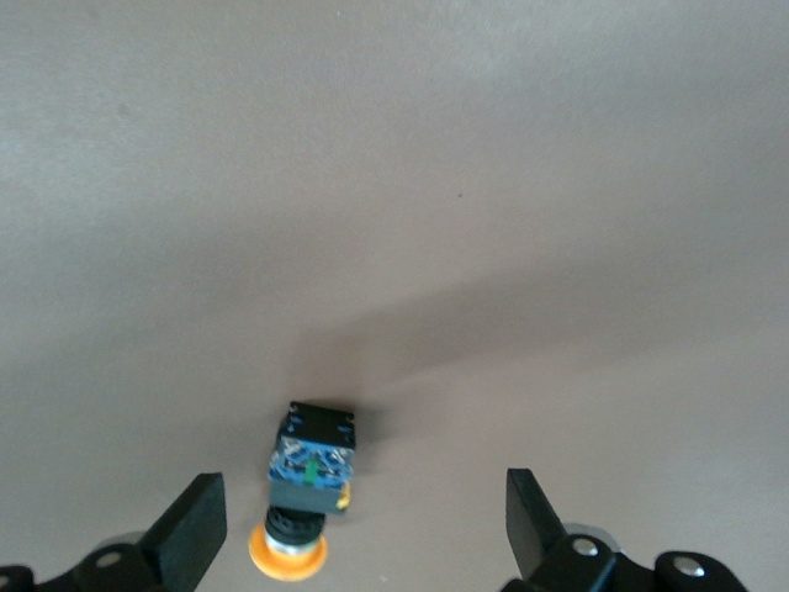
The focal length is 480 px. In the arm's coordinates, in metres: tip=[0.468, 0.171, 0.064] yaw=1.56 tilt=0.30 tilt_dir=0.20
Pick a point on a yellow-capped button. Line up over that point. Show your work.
Yellow-capped button: at (305, 487)
Going straight down, the gripper lands at: (366, 375)
Gap right in the image ≈ -0.031 m
Gap up in the image ≈ -0.040 m
Image right, in the arm's axes = (cos(yaw), sin(yaw)) = (cos(1.56), sin(1.56)) = (0.011, 1.000)
Image up, in the arm's axes = (-sin(yaw), cos(yaw)) = (-1.000, 0.011)
Move = gap right × image right + gap up × image up = -0.031 × (0.011, 1.000) + (-0.040) × (-1.000, 0.011) = (0.040, -0.031) m
New position = tip + move = (0.468, 0.171) + (0.040, -0.031) = (0.508, 0.140) m
Length of the move = √(0.040² + (-0.031)²) = 0.051 m
Lined up to begin with (within 0.02 m)? 0.051 ≥ 0.02, so no
